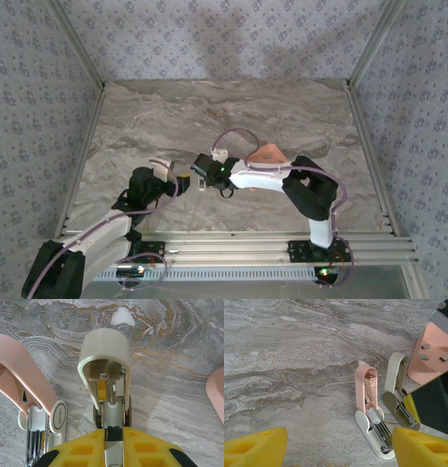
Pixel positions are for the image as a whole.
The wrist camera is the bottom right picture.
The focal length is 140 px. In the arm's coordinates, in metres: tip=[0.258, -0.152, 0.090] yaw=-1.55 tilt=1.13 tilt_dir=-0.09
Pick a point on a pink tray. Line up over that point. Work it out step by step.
Pink tray: pixel (428, 371)
Where the gripper would land: (324, 456)
Error right in the image ~ 0.158 m
Error up in the image ~ 0.125 m
Image right, in the arm's axes = (cos(yaw), sin(yaw)) = (cos(-1.55), sin(-1.55)) = (0.021, -1.000)
Image up, in the arm's axes = (-sin(yaw), cos(yaw)) = (1.000, 0.021)
Move = error right * image right + error up * image up = 0.158 * (0.021, -1.000) + 0.125 * (1.000, 0.021) = (0.128, -0.155) m
New position = tip + move = (0.258, -0.152) + (0.128, -0.155) = (0.386, -0.307) m
Distance to move = sqrt(0.128**2 + (-0.155)**2) = 0.201 m
Already lined up (within 0.02 m)? 0.201 >= 0.02, so no
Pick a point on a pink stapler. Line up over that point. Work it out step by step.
Pink stapler: pixel (370, 414)
Where the gripper would land: (324, 456)
Error right in the image ~ 0.052 m
Error up in the image ~ 0.045 m
Image right, in the arm's axes = (cos(yaw), sin(yaw)) = (cos(-1.55), sin(-1.55)) = (0.021, -1.000)
Image up, in the arm's axes = (-sin(yaw), cos(yaw)) = (1.000, 0.021)
Move = error right * image right + error up * image up = 0.052 * (0.021, -1.000) + 0.045 * (1.000, 0.021) = (0.046, -0.051) m
New position = tip + move = (0.258, -0.152) + (0.046, -0.051) = (0.304, -0.203) m
Distance to move = sqrt(0.046**2 + (-0.051)**2) = 0.069 m
Already lined up (within 0.02 m)? 0.069 >= 0.02, so no
